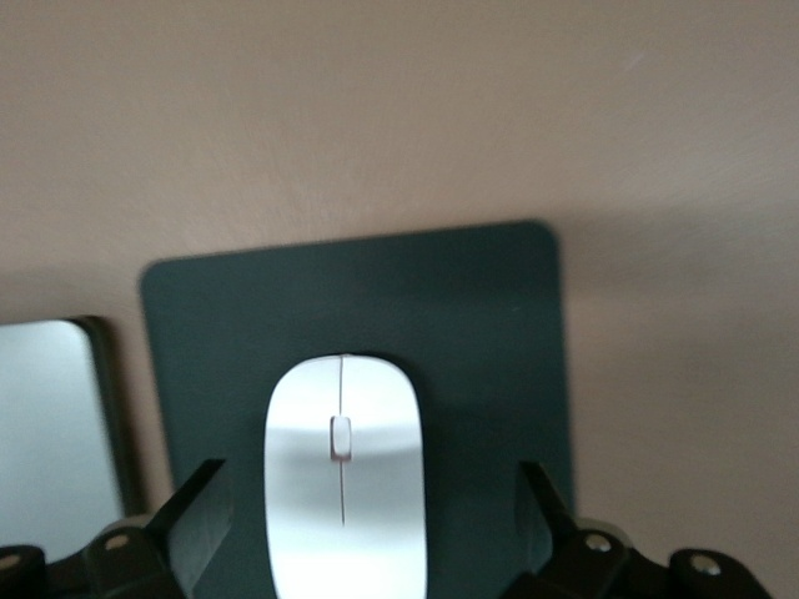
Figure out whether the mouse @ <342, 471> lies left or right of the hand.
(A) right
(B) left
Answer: B
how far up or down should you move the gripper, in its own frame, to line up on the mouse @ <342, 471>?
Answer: 0.6 centimeters up.
